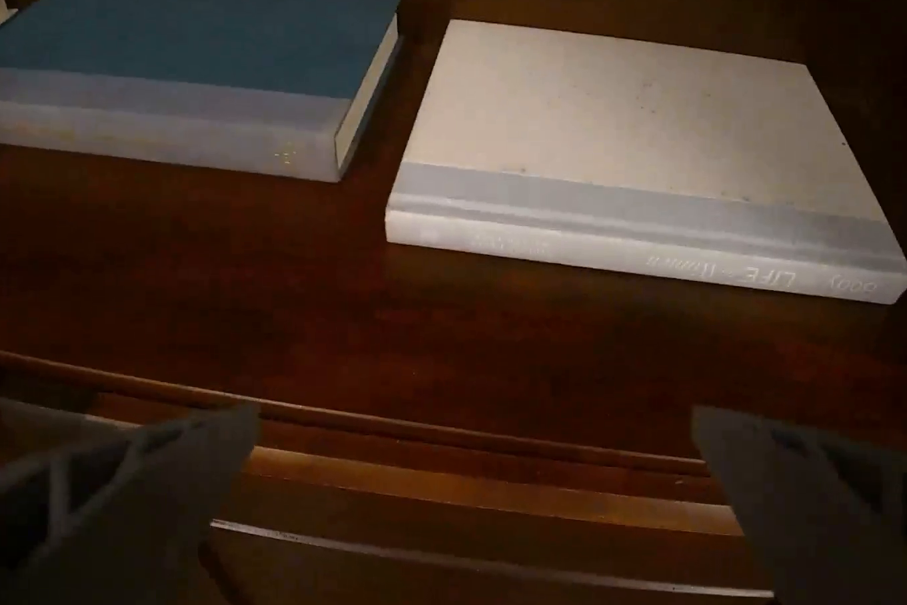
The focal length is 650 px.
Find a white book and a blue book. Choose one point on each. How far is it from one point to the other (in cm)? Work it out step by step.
White book: at (643, 157), depth ~ 32.2 cm
Blue book: at (181, 70), depth ~ 33.8 cm
Difference across the image ~ 24.7 cm
Depth difference = 33.8 - 32.2 = 1.6 cm
Distance = sqrt(difference across the image**2 + depth difference**2) = sqrt(24.7**2 + 1.6**2) = 24.8 cm
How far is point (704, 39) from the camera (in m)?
0.413
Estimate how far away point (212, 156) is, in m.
0.321
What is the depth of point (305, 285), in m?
0.277
